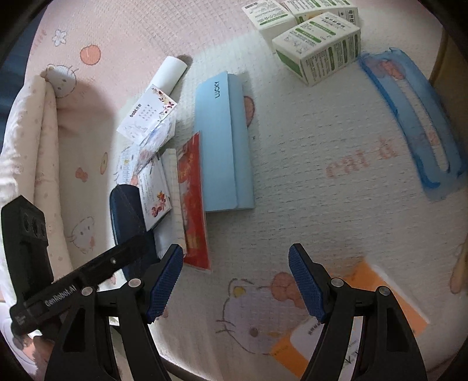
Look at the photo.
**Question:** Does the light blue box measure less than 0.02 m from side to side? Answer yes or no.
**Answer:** no

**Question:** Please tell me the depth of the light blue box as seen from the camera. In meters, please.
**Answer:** 0.161 m

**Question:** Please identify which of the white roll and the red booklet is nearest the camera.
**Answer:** the red booklet

